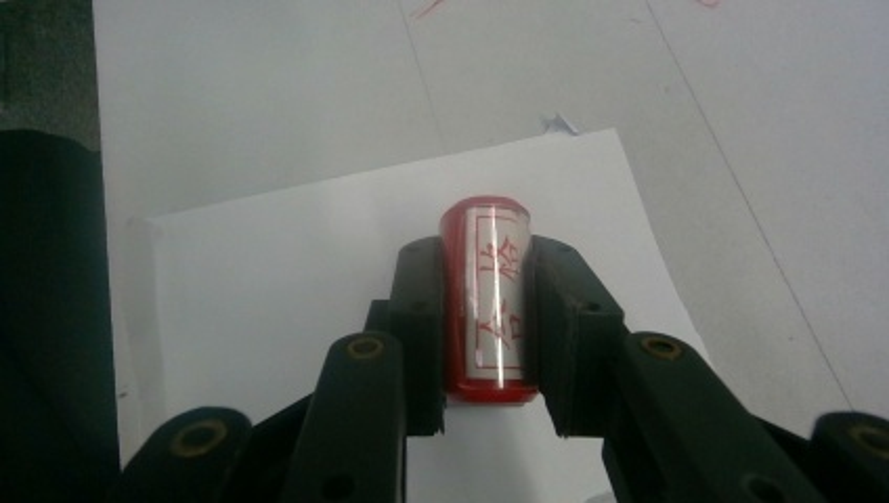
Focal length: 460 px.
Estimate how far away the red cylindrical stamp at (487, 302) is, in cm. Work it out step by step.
Actual size ≈ 4.0 cm
Edge pixels: (484, 197), (491, 400)
Size in pixels = sqrt((491 - 484)^2 + (400 - 197)^2) = 203 px
Distance = focal length * actual size / size in pixels = 460 * 4.0 / 203 = 9.1 cm
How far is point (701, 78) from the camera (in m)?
0.163
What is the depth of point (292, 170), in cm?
14.5
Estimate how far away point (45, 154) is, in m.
0.244
